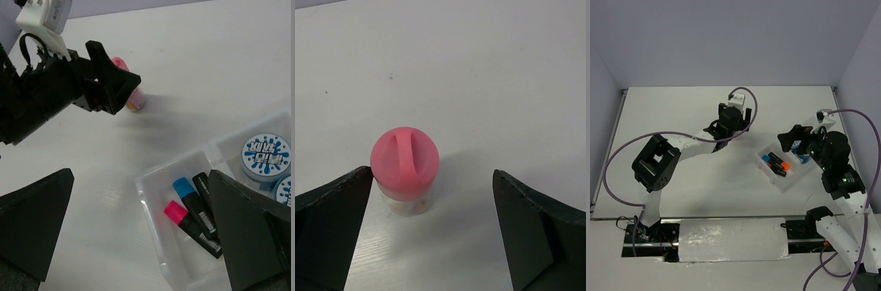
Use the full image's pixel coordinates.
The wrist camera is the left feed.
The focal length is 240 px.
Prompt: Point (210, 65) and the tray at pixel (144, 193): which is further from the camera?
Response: Point (210, 65).

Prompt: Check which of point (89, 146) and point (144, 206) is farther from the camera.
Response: Point (89, 146).

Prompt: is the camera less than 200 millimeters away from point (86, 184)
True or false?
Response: False.

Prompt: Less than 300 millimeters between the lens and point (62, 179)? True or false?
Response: True.

